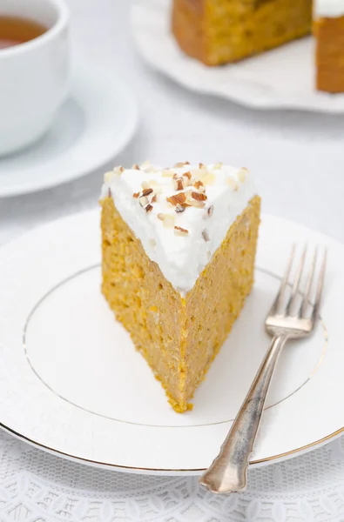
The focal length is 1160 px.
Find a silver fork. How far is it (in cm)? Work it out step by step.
Pixel: (259, 389)
Endpoints: (219, 491), (316, 250)
Apparent size = √((316 − 219)² + (491 − 250)²) = 260 px
Physical size ≈ 10.6 cm
Distance from the camera = focal length × physical size / apparent size = 1160 × 10.6 / 260 = 47.3 cm
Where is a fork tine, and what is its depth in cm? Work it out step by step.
Pixel: (320, 288)
Endpoints: (313, 321), (326, 250)
Apparent size = √((326 − 313)² + (321 − 250)²) = 72 px
Physical size ≈ 3.4 cm
Distance from the camera = focal length × physical size / apparent size = 1160 × 3.4 / 72 = 54.8 cm
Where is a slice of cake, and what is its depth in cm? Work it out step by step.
Pixel: (178, 264)
Endpoints: (176, 410), (179, 164)
Apparent size = √((179 − 176)² + (410 − 164)²) = 246 px
Physical size ≈ 10.6 cm
Distance from the camera = focal length × physical size / apparent size = 1160 × 10.6 / 246 = 50.0 cm
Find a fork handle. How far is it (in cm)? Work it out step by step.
Pixel: (243, 431)
Endpoints: (219, 492), (281, 336)
Apparent size = √((281 − 219)² + (492 − 336)²) = 168 px
Physical size ≈ 6.6 cm
Distance from the camera = focal length × physical size / apparent size = 1160 × 6.6 / 168 = 45.6 cm
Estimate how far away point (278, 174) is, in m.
0.677
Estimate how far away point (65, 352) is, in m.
0.517
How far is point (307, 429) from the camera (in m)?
0.470
